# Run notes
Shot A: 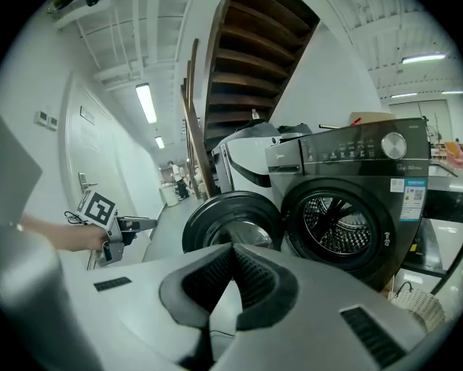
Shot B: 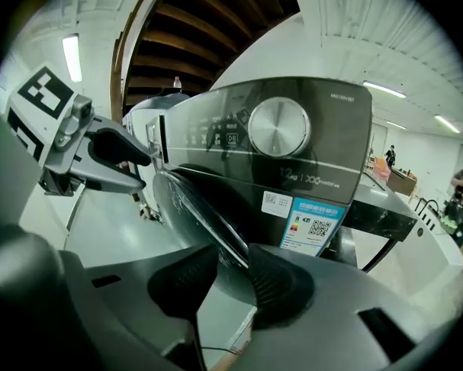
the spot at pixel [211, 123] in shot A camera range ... 5.4 ft
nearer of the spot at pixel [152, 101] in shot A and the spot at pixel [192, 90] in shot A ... the spot at pixel [192, 90] in shot A
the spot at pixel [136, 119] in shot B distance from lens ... 2.0 ft
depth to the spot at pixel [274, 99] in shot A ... 5.9 ft
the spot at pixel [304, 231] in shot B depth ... 0.5 ft
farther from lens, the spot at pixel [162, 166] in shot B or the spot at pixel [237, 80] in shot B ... the spot at pixel [237, 80] in shot B
